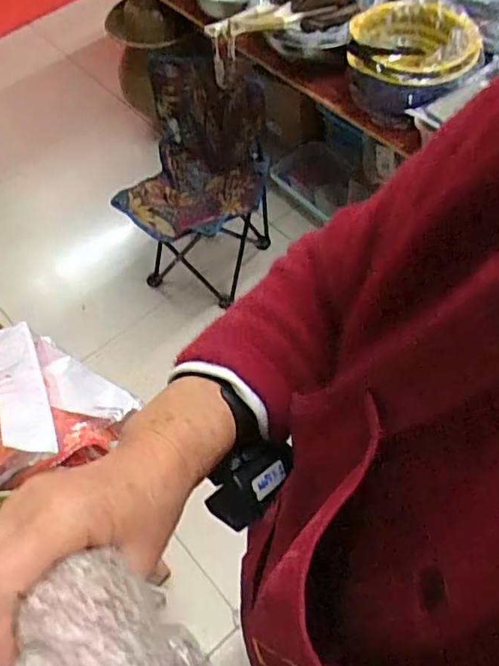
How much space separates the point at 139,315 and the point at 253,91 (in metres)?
0.711

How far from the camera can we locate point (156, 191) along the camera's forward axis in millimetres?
1507

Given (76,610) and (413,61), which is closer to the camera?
(76,610)

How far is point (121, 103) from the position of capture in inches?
84.51

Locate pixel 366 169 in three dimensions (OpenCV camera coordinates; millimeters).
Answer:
(320, -445, 1538)

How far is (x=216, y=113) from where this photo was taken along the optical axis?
1.455 meters

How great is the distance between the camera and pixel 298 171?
1.753m

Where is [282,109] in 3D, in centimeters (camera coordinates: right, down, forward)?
(8.7, -59.7, 151.1)

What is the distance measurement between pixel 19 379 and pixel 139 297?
1090 millimetres

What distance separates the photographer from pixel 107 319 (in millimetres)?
1690

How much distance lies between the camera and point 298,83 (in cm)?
141.3

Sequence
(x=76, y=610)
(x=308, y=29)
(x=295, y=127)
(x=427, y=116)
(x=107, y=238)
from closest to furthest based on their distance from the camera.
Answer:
(x=76, y=610)
(x=427, y=116)
(x=308, y=29)
(x=295, y=127)
(x=107, y=238)

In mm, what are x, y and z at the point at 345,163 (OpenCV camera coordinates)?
(308, -542, 1802)

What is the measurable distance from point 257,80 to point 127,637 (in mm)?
1365

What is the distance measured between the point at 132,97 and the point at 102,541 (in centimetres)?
190.6

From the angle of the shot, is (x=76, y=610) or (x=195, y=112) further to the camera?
(x=195, y=112)

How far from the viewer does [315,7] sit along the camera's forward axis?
138.6 cm

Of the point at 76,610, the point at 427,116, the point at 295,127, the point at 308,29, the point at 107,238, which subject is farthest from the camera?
the point at 107,238

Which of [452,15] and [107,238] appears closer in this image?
[452,15]

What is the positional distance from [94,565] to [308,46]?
136.2cm

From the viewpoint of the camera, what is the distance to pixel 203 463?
321 millimetres

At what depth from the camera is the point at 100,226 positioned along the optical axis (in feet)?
8.129

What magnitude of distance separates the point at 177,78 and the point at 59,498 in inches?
51.85
